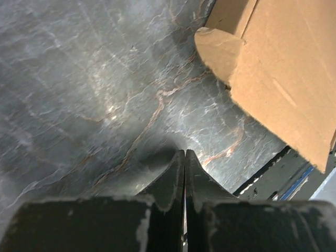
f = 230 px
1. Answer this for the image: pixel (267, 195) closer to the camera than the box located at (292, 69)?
no
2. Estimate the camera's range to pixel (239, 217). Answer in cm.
3.1 cm
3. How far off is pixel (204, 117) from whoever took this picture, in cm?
15.8 cm
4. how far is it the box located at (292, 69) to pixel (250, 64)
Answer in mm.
52 mm
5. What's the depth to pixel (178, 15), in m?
0.127 m
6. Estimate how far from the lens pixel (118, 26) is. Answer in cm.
11.1 cm
